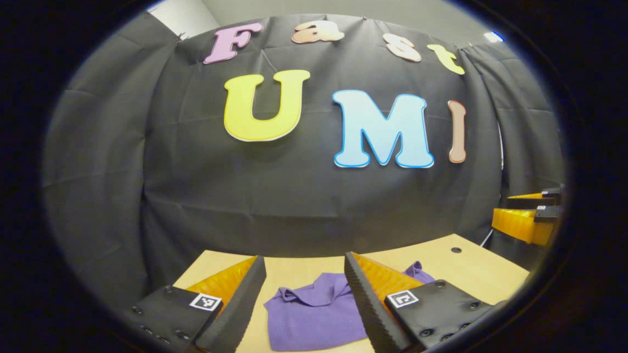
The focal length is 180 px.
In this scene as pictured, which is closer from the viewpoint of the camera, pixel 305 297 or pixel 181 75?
pixel 305 297

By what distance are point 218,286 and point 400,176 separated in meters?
0.64

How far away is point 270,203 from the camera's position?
0.60 meters

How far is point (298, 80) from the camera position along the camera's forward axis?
2.070 feet

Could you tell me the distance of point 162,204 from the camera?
0.62m

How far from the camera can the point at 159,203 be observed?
0.62 m

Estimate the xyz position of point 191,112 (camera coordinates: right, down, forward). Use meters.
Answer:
(-0.570, -0.343, 0.629)

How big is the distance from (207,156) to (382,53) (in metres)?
0.95

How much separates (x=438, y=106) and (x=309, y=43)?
0.70 metres

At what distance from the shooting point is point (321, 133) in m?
0.61

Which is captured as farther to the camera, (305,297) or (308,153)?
(308,153)

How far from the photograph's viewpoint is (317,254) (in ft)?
2.00

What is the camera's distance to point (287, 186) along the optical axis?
1.988 ft

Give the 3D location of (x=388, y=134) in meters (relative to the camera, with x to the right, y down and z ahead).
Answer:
(0.270, -0.172, 0.581)

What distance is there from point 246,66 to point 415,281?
3.168ft

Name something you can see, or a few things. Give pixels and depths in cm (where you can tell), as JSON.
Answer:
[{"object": "purple garment", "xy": [314, 316]}, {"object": "black cloth wall", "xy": [281, 195], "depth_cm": 60.5}]

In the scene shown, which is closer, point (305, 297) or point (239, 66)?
point (305, 297)

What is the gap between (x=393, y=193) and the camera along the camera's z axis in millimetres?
595
